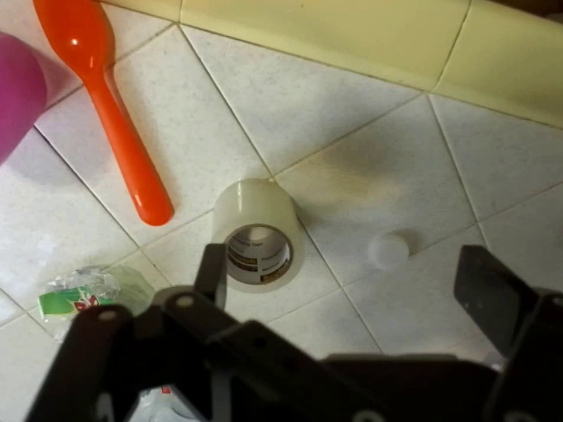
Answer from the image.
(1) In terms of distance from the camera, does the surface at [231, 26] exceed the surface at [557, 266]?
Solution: no
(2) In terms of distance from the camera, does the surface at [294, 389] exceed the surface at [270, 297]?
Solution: no
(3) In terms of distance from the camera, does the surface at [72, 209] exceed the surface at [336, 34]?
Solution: yes
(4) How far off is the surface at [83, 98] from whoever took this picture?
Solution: approx. 0.250 m
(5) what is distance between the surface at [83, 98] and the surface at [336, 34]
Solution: approx. 0.152 m
